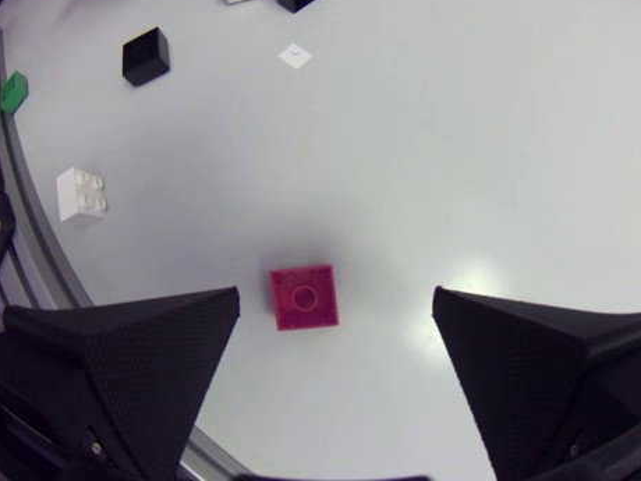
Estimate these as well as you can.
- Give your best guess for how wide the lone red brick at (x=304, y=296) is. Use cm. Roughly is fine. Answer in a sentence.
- The span of the lone red brick at (x=304, y=296) from edge to edge is 3 cm.
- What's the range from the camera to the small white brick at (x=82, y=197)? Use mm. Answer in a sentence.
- The camera sees the small white brick at (x=82, y=197) at a depth of 152 mm.
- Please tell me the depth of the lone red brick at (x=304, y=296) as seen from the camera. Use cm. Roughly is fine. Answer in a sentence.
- In this image, the depth of the lone red brick at (x=304, y=296) is roughly 16 cm.
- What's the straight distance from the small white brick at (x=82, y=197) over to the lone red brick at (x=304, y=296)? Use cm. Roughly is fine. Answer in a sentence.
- The lone red brick at (x=304, y=296) lies at a distance from the small white brick at (x=82, y=197) of about 15 cm.
